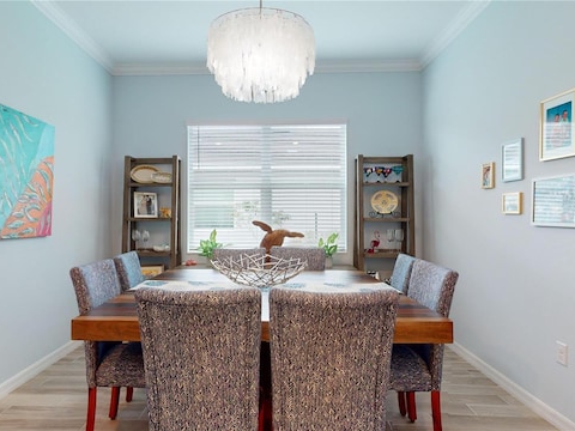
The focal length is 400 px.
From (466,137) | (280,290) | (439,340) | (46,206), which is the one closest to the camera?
(280,290)

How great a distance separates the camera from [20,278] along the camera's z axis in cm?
260

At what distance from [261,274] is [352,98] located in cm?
270

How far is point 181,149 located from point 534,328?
133 inches

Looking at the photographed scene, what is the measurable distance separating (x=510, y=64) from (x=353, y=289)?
6.20ft

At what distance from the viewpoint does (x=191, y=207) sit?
420cm

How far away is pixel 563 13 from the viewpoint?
228 cm

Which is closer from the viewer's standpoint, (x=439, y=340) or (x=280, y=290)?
(x=280, y=290)

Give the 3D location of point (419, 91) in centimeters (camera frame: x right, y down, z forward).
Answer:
(136, -128, 422)

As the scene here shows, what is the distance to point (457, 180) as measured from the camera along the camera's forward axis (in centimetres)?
351

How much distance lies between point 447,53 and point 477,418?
2.92 metres

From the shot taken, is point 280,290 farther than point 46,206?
No

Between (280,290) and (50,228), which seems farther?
(50,228)

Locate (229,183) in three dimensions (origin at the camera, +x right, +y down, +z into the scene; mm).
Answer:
(-629, -341, 4205)

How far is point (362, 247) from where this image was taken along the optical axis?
12.9 feet

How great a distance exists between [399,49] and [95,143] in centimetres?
307

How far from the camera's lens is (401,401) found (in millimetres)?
2378

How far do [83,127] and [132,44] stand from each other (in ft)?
2.94

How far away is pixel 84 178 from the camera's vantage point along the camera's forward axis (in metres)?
3.51

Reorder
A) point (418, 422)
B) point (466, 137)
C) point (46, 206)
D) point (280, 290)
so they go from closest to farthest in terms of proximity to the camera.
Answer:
point (280, 290) < point (418, 422) < point (46, 206) < point (466, 137)

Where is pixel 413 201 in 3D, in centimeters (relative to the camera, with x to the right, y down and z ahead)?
(124, -14, 405)

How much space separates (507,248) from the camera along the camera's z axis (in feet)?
9.12

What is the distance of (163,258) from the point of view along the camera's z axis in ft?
13.4
